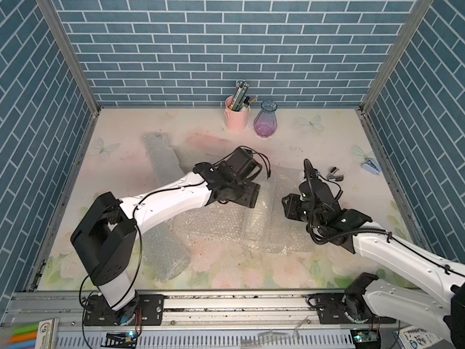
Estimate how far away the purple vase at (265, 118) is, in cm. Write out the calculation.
Real span ≈ 15.5 cm
Edge pixels: (265, 99), (265, 138)
Apparent span = 138 - 99 = 39 px
Focal length ≈ 280 px
Depth = focal length × real span / apparent span = 280 × 15.5 / 39 = 111.3 cm
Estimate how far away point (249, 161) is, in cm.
66.5
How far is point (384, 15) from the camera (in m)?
0.96
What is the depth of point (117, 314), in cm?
62.9
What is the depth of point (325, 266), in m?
0.83
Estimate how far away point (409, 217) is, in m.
0.98
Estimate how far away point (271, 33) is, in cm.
100.2
